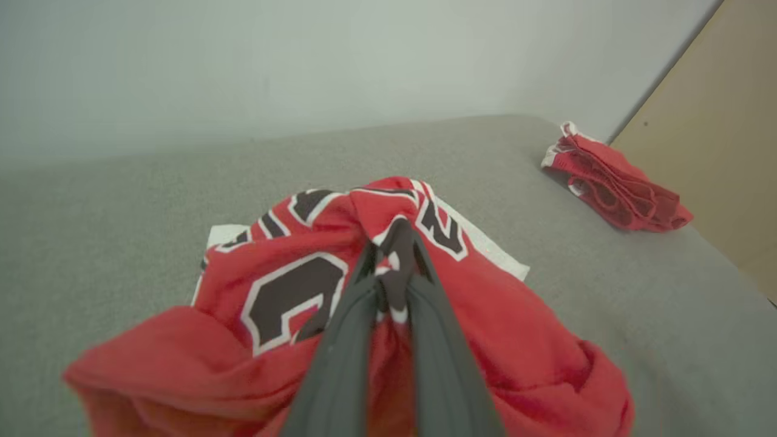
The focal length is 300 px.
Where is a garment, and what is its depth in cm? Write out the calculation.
Location: (635, 204)
Opposite edges: (555, 144), (672, 229)
Size in the image = √((672 − 555)² + (229 − 144)²) = 145 px
True size ≈ 15.5 cm
Distance = focal length × true size ÷ size in the image = 300 × 15.5 ÷ 145 = 32.1 cm
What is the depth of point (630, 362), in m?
0.218
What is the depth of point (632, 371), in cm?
21.3
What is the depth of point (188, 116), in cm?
38.2
